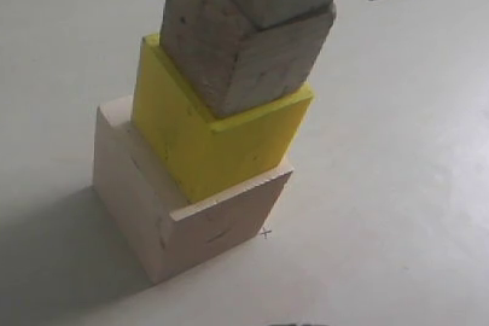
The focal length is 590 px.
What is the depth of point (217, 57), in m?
0.24
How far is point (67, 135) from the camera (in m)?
0.40
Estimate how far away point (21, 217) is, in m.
0.36
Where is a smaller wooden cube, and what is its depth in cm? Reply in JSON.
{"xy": [173, 233], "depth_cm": 30.5}
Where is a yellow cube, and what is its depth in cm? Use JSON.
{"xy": [210, 153], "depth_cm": 26.9}
